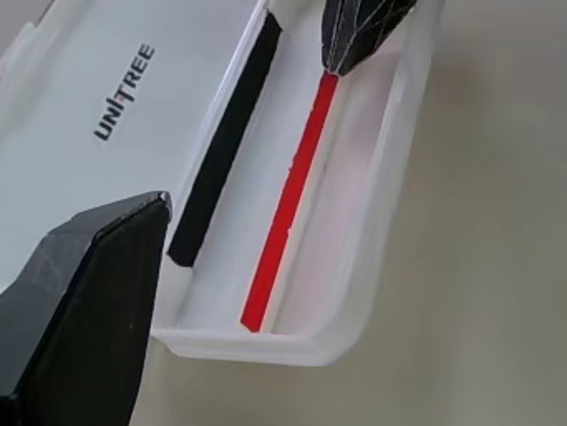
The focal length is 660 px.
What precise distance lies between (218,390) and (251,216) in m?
0.066

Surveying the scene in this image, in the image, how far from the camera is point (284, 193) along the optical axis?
0.260 meters

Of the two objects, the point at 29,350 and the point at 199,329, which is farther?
the point at 199,329

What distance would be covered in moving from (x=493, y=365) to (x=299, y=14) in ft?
0.602

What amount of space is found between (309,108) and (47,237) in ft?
0.675

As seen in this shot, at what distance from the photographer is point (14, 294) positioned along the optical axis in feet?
0.236

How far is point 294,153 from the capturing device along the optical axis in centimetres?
26.8

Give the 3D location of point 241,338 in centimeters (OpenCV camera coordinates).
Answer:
(-1.3, 4.0, 21.5)

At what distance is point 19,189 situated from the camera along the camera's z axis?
0.248 meters

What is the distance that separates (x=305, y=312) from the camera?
235 millimetres

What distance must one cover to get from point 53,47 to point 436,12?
15.4 centimetres

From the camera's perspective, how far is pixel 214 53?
0.946ft

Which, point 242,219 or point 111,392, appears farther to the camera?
point 242,219

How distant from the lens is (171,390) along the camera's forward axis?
23.3cm

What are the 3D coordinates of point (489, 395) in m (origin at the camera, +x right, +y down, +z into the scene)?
(0.068, 0.060, 0.213)

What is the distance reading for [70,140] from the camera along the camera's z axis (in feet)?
0.841

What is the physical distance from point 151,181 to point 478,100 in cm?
13.8

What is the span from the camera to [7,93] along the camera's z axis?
0.255 metres

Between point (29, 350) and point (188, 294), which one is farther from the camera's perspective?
point (188, 294)

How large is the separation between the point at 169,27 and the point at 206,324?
0.132 meters

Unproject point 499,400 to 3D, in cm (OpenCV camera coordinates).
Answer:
(7.1, 6.1, 21.1)
